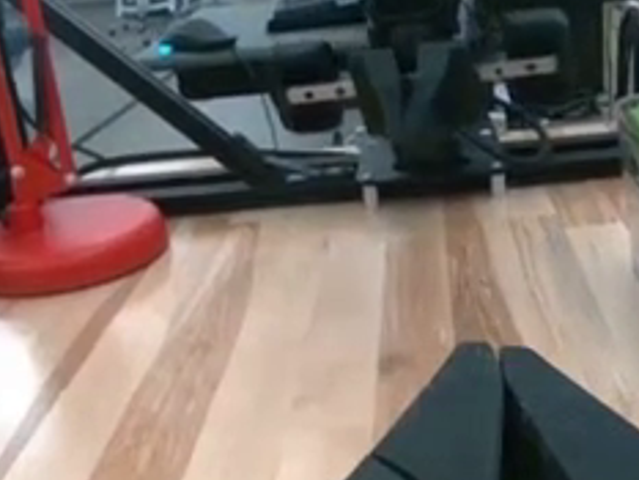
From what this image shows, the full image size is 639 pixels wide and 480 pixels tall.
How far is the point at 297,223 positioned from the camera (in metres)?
0.729

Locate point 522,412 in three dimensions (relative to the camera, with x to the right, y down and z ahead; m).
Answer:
(0.019, 0.016, 0.083)

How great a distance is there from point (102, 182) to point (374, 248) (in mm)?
301

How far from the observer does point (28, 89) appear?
0.690 m

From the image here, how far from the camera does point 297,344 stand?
53.5 cm

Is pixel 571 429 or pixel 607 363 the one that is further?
pixel 607 363

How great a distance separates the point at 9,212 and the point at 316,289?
0.836ft

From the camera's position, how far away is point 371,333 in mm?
533

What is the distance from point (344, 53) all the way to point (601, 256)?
219 millimetres

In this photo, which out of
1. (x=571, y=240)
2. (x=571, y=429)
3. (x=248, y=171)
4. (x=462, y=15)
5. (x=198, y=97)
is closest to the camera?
(x=571, y=429)

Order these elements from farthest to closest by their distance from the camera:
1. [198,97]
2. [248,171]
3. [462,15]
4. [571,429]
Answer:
[198,97] → [248,171] → [462,15] → [571,429]

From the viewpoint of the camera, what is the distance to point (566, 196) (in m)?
0.710

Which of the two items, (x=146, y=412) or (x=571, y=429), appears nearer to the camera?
(x=571, y=429)

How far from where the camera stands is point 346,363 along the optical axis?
50.4 cm

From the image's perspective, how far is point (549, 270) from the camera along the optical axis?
0.582 metres

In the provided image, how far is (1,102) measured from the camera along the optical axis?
673 mm

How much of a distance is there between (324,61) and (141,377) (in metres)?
0.221

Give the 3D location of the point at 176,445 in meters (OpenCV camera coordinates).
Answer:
(-0.068, 0.101, 0.448)

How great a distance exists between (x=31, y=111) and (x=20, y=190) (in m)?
0.060

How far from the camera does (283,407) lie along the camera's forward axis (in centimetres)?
47.0

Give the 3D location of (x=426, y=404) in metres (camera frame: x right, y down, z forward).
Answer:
(0.010, 0.016, 0.086)

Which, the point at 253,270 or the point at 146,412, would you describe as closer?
the point at 146,412

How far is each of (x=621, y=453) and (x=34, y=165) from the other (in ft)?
2.174
